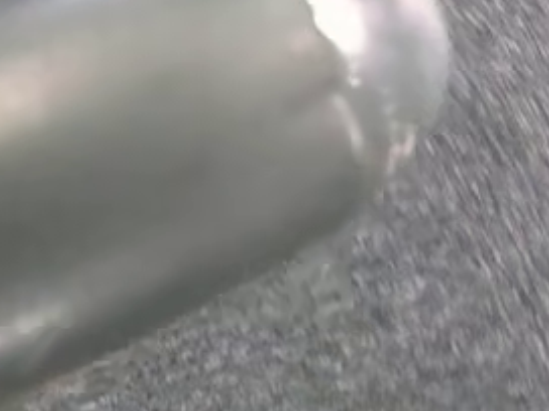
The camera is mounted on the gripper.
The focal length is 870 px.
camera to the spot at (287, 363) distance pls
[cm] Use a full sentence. The range from the camera to the spot at (287, 363) is 68 cm.
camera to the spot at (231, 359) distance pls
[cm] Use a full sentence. The range from the camera to the spot at (231, 359) is 66 cm.
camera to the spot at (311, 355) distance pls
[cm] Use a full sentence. The range from the camera to the spot at (311, 355) is 69 cm.
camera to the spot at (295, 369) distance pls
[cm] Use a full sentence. The range from the camera to the spot at (295, 369) is 68 cm.
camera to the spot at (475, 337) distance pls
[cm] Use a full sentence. The range from the camera to the spot at (475, 337) is 75 cm.
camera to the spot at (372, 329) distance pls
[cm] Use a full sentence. The range from the camera to the spot at (372, 329) is 71 cm.
